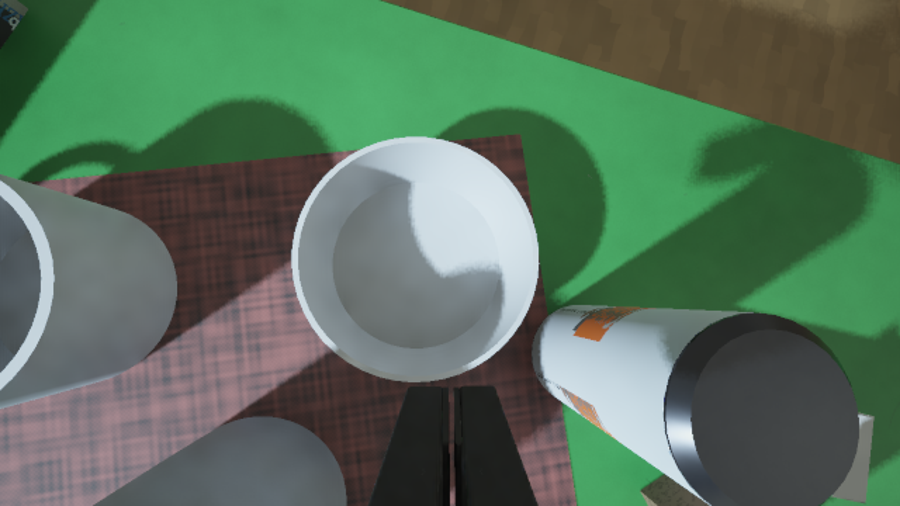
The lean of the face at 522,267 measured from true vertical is 7°.
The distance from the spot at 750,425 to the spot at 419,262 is 16.2 centimeters.
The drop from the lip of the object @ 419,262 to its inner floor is 4.5 centimeters.
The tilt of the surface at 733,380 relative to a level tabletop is 0°.
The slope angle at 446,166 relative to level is 82°.
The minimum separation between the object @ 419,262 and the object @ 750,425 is 2.0 centimeters.
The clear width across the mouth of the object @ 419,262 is 10.3 centimeters.
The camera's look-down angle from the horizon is 82°.
